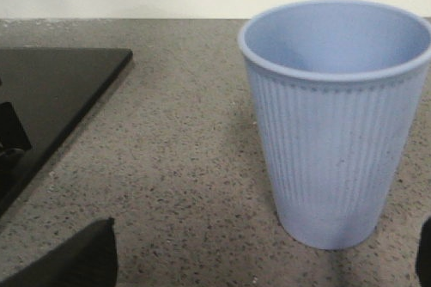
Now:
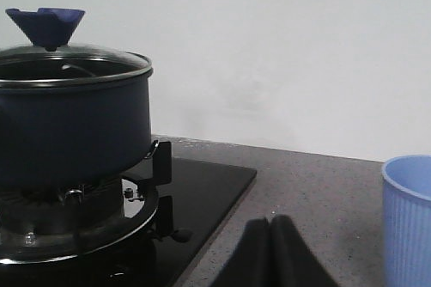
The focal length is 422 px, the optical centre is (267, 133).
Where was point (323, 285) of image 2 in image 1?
on the gripper
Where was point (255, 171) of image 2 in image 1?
[129, 52]
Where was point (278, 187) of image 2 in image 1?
[161, 70]
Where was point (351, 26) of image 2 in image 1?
out of view
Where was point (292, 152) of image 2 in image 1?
[185, 21]
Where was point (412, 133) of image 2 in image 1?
out of view
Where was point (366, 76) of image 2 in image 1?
out of view
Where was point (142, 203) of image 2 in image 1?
out of view
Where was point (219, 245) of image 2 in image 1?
[67, 162]
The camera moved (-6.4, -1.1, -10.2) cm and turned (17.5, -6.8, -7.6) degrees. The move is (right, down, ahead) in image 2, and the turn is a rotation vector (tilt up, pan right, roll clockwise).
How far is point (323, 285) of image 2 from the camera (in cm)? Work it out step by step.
In image 1: it moves with the camera, so can't triangulate
Depth by eye ≈ 7.8 cm
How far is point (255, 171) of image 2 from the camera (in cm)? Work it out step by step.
In image 1: (129, 52)
Lens distortion: small
Corrected for the turn = (129, 52) rotated by (-17.5, 6.8, 7.6) degrees = (187, 169)
Shift in x = 187 − 255 = -68 px
Pixels from centre = 187 − 267 = -80 px
Depth = (focal length × move right − pixels from centre × move ahead) / shift = (422 × (-6.4) − (-80) × (-10.2)) / (-68) = (-2700.8 − 816) / (-68) = -3516.8 / (-68) = 51.7 cm
